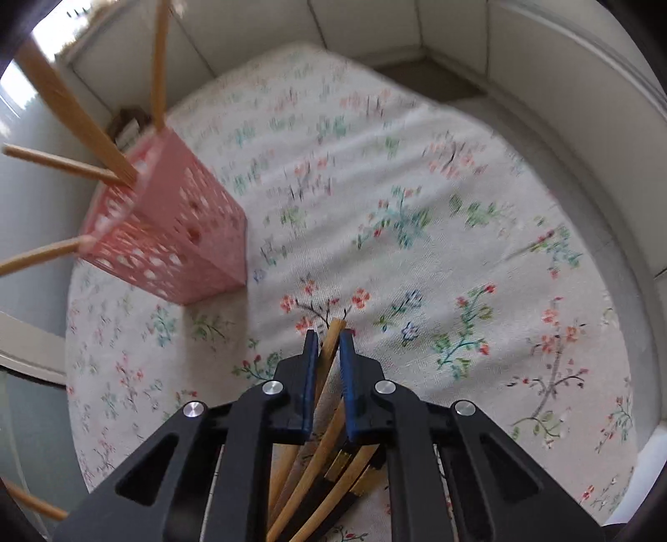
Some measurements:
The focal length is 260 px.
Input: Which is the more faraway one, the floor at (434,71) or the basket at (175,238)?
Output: floor
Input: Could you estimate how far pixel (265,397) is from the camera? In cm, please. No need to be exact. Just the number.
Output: 7
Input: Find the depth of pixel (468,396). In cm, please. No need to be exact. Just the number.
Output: 11
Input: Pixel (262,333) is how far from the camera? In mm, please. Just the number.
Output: 154
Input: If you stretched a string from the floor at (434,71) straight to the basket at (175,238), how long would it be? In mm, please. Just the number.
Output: 1097
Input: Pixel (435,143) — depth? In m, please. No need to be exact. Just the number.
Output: 0.17
